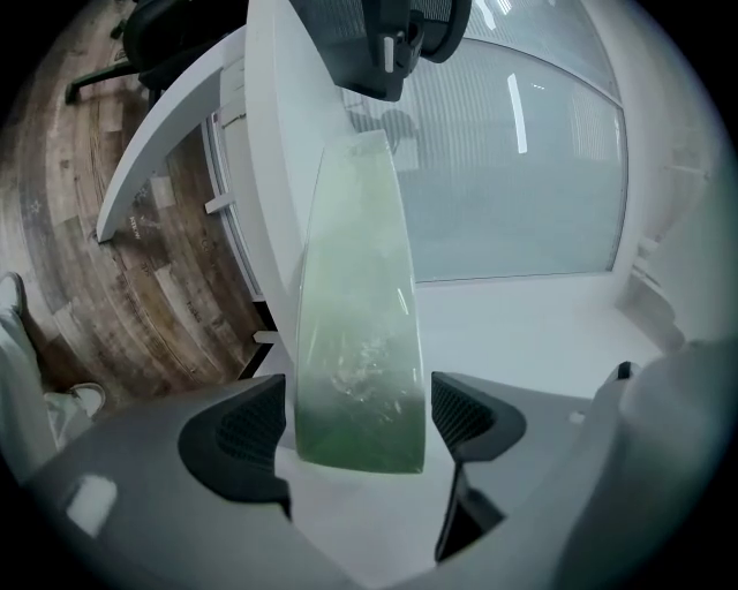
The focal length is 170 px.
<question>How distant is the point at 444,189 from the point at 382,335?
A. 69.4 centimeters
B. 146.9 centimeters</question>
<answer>A. 69.4 centimeters</answer>
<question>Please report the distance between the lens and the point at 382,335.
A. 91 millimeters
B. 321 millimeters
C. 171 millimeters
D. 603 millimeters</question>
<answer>A. 91 millimeters</answer>
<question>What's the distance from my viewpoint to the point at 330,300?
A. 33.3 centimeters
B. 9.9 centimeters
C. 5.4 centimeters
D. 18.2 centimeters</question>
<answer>B. 9.9 centimeters</answer>
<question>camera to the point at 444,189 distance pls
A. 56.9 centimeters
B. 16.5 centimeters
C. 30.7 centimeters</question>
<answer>A. 56.9 centimeters</answer>
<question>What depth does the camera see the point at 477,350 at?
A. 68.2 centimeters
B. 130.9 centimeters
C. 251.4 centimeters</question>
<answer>A. 68.2 centimeters</answer>
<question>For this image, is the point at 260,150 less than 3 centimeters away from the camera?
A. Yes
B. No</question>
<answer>B. No</answer>
